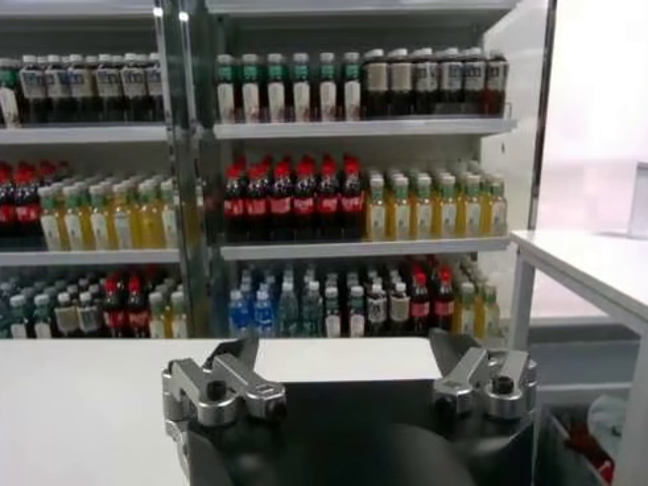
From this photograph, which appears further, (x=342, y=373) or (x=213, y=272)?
(x=213, y=272)

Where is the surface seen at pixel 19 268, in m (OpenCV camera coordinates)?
(-1.076, 0.091, 1.560)

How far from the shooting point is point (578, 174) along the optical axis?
1821 millimetres

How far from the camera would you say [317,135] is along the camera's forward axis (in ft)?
4.092

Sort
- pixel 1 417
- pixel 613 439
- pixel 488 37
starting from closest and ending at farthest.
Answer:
pixel 1 417, pixel 613 439, pixel 488 37

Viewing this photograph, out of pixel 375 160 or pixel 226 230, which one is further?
pixel 375 160

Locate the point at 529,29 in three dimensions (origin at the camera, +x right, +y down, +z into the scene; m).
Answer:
(0.615, -0.635, 1.286)

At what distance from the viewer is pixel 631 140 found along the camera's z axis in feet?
5.927

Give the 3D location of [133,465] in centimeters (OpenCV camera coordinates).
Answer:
(-17.0, 19.9, 39.0)

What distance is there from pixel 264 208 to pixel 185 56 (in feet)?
1.488

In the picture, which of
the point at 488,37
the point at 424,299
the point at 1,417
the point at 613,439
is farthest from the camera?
the point at 488,37

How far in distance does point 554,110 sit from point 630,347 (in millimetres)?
1151

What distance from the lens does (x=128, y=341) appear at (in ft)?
1.996

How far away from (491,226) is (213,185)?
842 millimetres

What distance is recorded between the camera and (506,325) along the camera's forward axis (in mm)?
1389

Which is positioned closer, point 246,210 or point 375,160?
point 246,210

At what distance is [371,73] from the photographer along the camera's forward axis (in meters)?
1.256

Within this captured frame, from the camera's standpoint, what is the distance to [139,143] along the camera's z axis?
1545 millimetres

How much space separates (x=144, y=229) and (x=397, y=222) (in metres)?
0.763

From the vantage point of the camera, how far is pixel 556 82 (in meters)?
1.714

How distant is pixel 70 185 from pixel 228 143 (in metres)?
0.501

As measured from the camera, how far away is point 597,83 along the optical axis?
173.5cm

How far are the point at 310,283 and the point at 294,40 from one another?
82.9 centimetres
